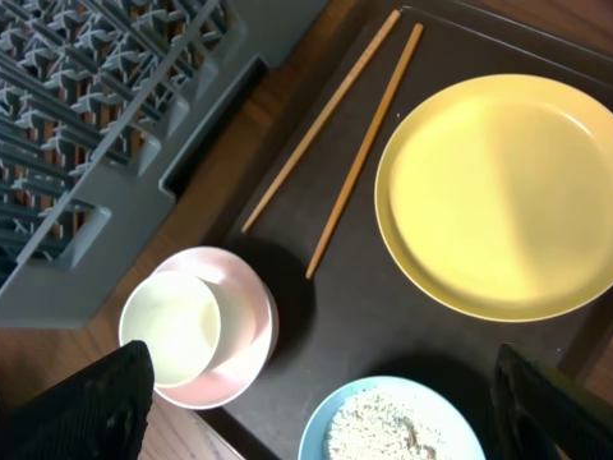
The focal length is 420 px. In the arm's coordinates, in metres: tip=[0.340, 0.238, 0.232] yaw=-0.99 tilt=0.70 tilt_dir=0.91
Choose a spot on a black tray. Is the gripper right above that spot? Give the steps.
Black tray: pixel (364, 326)
Spot straight below the gripper: (398, 341)
Gap right in the image ≈ -0.026 m
Gap up in the image ≈ 0.011 m
Image right, in the arm's axes = (cos(yaw), sin(yaw)) = (cos(-0.99), sin(-0.99)) = (0.549, -0.836)
Image up, in the arm's axes = (-sin(yaw), cos(yaw)) = (0.836, 0.549)
Move = gap right × image right + gap up × image up = -0.026 × (0.549, -0.836) + 0.011 × (0.836, 0.549) = (-0.005, 0.028) m
Goal = tip + move = (0.340, 0.238) + (-0.005, 0.028) = (0.335, 0.266) m
Length of the move = √((-0.005)² + 0.028²) = 0.028 m
Lined up (within 0.02 m)? 0.028 ≥ 0.02, so no
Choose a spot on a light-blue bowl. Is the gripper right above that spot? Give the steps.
Light-blue bowl: pixel (452, 423)
Spot straight below the gripper: (398, 341)
Gap right in the image ≈ 0.036 m
Gap up in the image ≈ -0.051 m
Image right, in the arm's axes = (cos(yaw), sin(yaw)) = (cos(-0.99), sin(-0.99)) = (0.549, -0.836)
Image up, in the arm's axes = (-sin(yaw), cos(yaw)) = (0.836, 0.549)
Move = gap right × image right + gap up × image up = 0.036 × (0.549, -0.836) + (-0.051) × (0.836, 0.549) = (-0.023, -0.058) m
Goal = tip + move = (0.340, 0.238) + (-0.023, -0.058) = (0.317, 0.180) m
Length of the move = √((-0.023)² + (-0.058)²) = 0.062 m
Lined up (within 0.02 m)? 0.062 ≥ 0.02, so no
